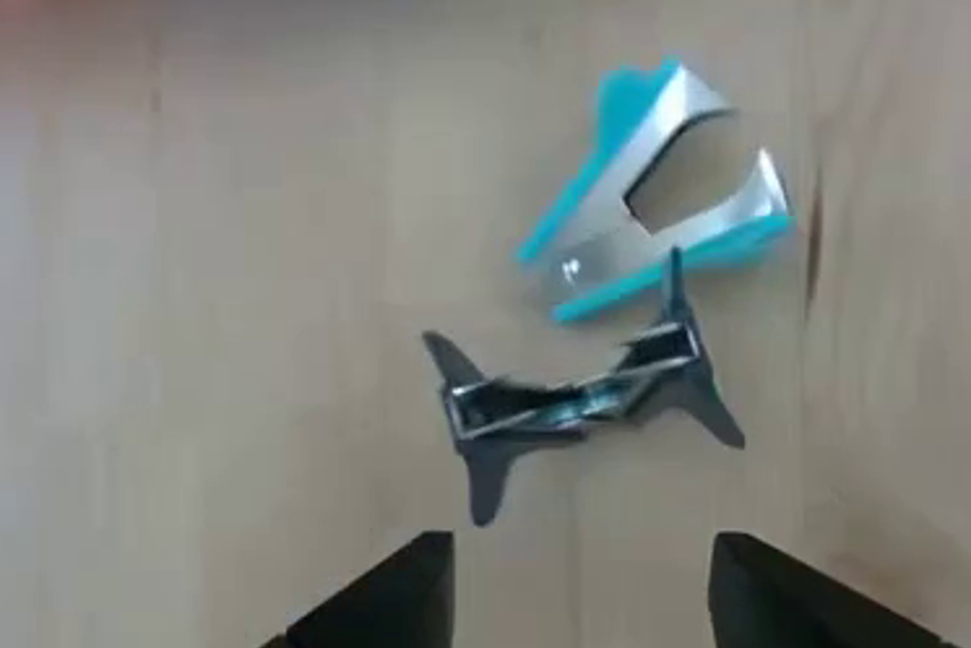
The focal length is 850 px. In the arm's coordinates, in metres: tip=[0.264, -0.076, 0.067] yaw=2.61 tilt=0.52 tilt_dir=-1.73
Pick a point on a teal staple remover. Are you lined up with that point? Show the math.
Teal staple remover: at (589, 256)
Going straight down, the gripper lands at: (623, 555)
Error right in the image ≈ -0.005 m
Error up in the image ≈ 0.066 m
Image right, in the arm's axes = (cos(yaw), sin(yaw)) = (cos(2.61), sin(2.61)) = (-0.862, 0.507)
Image up, in the arm's axes = (-sin(yaw), cos(yaw)) = (-0.507, -0.862)
Move = error right * image right + error up * image up = -0.005 * (-0.862, 0.507) + 0.066 * (-0.507, -0.862) = (-0.029, -0.059) m
Goal = tip + move = (0.264, -0.076) + (-0.029, -0.059) = (0.235, -0.135) m
Length of the move = sqrt((-0.029)^2 + (-0.059)^2) = 0.066 m
Lined up (within 0.02 m)? 0.066 >= 0.02, so no
